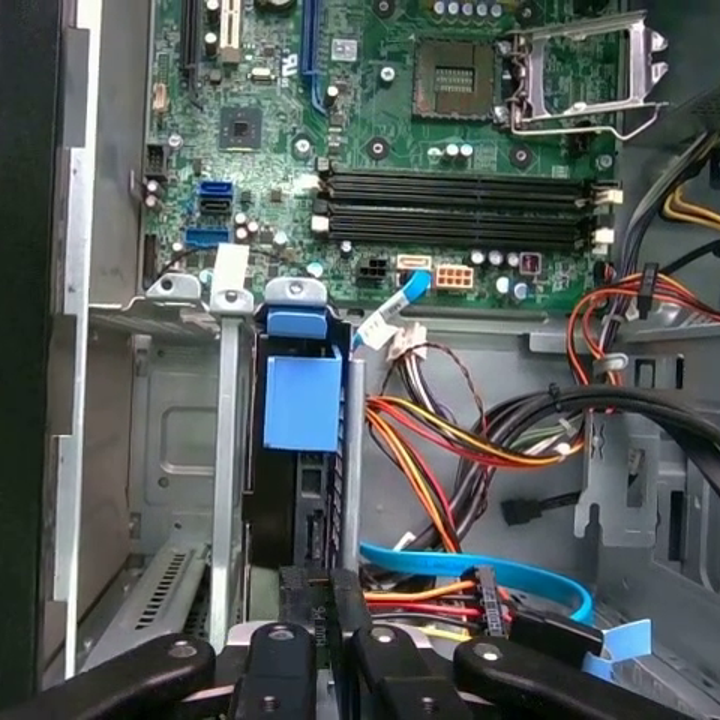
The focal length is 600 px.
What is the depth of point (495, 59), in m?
0.307
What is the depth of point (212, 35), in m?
0.298
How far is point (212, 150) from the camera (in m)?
0.307
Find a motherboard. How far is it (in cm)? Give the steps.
Pixel: (335, 135)
Opposite edges: (148, 146), (616, 156)
Size in the image = sqrt((616 - 148)**2 + (156 - 146)**2) = 468 px
True size ~ 24.3 cm
Depth = focal length * true size / size in the image = 600 * 24.3 / 468 = 31.2 cm
